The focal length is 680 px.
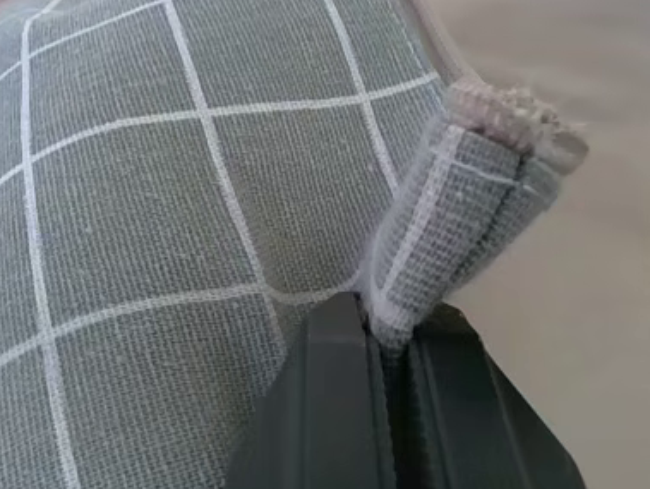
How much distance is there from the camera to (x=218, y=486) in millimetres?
75

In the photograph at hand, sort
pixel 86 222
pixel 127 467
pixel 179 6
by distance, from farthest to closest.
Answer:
pixel 179 6, pixel 86 222, pixel 127 467

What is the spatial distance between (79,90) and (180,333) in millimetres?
65

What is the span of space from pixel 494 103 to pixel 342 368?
3.0 centimetres

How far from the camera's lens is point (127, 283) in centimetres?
10.5

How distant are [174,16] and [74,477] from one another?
3.95 inches

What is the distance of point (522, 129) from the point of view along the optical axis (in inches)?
2.61

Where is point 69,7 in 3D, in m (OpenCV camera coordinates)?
(-0.065, -0.061, 0.172)

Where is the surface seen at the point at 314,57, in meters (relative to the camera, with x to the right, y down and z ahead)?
(-0.002, -0.038, 0.138)

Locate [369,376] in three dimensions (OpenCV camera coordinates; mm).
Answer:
(5, 13, 68)

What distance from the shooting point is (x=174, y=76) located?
13.5cm

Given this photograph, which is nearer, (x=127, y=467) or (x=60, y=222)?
(x=127, y=467)

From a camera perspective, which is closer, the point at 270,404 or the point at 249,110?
the point at 270,404

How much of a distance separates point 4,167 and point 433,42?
9.0 centimetres

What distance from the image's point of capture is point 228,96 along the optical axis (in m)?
0.131

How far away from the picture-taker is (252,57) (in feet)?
0.452

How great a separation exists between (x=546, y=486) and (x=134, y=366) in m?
0.059

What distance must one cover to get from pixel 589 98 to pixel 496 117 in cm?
16.5

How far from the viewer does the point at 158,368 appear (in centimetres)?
9.6

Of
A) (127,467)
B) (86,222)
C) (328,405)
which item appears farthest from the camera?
(86,222)

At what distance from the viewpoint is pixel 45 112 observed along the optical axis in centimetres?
13.7

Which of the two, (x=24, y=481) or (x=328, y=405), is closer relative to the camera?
(x=328, y=405)

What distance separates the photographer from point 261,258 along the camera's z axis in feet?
0.361
